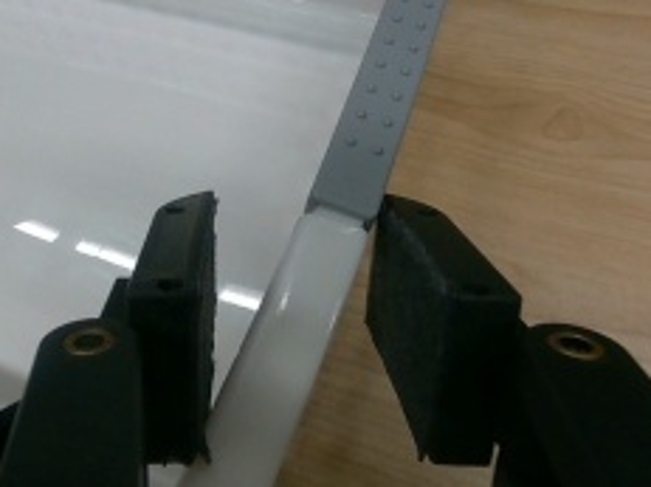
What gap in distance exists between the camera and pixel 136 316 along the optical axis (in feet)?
0.24

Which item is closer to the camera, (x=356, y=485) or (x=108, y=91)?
(x=356, y=485)

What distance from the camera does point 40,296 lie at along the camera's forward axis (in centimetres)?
17.2

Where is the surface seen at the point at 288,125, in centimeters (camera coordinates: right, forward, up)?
(-1.3, 20.5, 4.0)

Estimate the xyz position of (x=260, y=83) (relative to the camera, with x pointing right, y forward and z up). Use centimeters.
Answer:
(-2.3, 21.4, 5.7)

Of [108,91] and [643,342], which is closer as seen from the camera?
[643,342]

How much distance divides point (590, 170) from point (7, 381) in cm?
18.4

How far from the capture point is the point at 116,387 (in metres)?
0.06

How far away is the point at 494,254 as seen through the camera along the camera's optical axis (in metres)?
0.19

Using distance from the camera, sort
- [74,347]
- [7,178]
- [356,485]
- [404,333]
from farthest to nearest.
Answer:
[7,178]
[356,485]
[404,333]
[74,347]

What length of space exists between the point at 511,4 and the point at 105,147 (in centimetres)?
15.8

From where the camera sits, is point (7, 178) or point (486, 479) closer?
point (486, 479)

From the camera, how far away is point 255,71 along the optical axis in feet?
0.71

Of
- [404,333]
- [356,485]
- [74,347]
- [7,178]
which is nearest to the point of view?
[74,347]

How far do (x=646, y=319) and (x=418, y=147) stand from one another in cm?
7.9

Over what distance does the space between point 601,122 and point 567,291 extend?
64 mm

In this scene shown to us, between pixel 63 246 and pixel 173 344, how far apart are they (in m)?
0.12

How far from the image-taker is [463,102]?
0.697ft

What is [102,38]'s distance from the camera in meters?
0.22

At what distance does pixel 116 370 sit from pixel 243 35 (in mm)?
185

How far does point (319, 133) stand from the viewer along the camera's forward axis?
20.4cm

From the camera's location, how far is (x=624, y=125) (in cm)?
21.0

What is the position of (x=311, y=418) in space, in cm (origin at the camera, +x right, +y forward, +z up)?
(-0.4, 16.1, -4.5)
